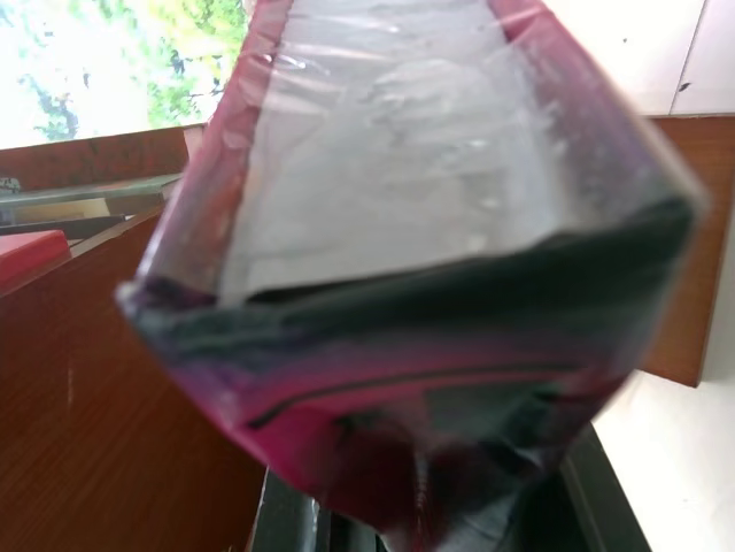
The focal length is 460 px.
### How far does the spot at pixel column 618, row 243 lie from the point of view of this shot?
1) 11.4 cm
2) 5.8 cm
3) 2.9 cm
2

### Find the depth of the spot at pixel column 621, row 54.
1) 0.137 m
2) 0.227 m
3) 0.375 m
2

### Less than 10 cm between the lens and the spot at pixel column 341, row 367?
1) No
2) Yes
2

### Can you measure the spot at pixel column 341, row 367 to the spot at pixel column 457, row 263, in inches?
0.7 in

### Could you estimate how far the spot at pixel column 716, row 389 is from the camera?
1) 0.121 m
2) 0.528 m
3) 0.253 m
3

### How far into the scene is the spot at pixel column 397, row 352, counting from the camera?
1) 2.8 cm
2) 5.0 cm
2

